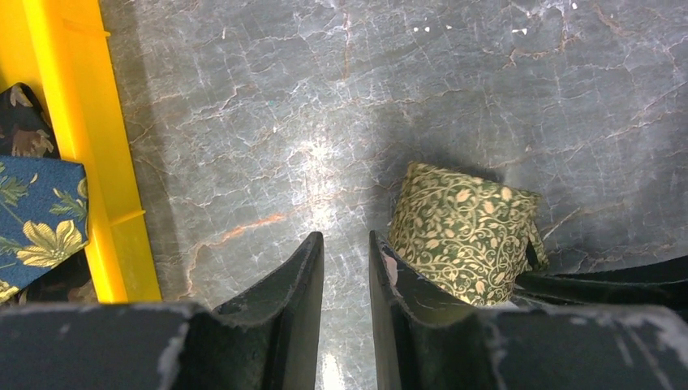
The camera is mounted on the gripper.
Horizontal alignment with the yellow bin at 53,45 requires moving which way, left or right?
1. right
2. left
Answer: 2.
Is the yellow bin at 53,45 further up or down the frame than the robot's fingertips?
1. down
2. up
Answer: 2.
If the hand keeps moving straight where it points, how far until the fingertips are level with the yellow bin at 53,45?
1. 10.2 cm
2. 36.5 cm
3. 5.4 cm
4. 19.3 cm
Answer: 1.
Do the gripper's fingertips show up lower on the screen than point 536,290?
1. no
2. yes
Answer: 1.
